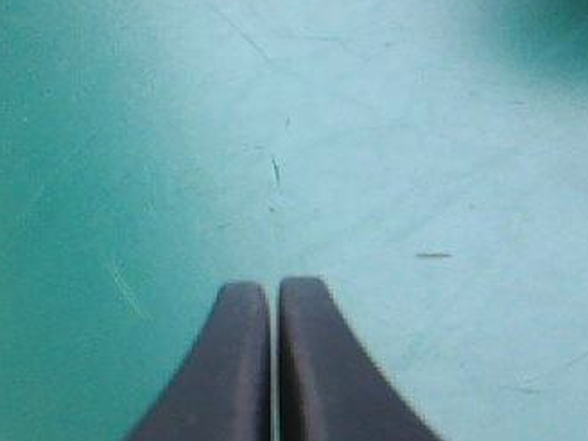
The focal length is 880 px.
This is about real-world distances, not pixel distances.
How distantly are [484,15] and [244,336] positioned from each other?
199 mm

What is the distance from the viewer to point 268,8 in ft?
0.912

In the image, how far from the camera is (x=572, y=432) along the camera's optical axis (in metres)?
0.232

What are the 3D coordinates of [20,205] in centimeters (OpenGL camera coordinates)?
(-8.1, 0.5, -26.1)

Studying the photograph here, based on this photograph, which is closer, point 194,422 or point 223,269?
point 194,422

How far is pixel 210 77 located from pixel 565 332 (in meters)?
0.125

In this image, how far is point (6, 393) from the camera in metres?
0.244

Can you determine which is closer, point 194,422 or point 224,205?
point 194,422

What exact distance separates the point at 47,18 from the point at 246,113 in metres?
0.076

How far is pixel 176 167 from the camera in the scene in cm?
26.2

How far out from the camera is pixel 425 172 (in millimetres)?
256

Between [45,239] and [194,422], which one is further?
[45,239]

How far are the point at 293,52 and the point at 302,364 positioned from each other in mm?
189

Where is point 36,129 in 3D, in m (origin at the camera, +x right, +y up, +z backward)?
(-0.079, 0.028, -0.269)

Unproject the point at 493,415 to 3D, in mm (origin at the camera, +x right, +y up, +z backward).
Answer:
(50, -48, -235)

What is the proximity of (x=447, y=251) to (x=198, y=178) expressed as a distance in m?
0.074

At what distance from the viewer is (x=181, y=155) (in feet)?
0.863

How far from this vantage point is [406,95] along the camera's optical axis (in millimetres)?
264

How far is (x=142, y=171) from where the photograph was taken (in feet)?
0.860

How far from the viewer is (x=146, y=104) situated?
26.9cm

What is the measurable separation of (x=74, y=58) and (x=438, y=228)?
0.125 meters
